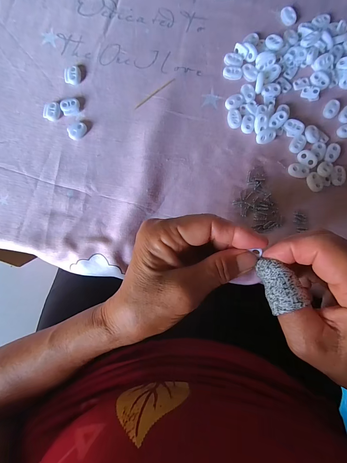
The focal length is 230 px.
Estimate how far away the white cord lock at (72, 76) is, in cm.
27.9
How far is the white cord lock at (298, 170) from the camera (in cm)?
26.3
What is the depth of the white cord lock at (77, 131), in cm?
27.2
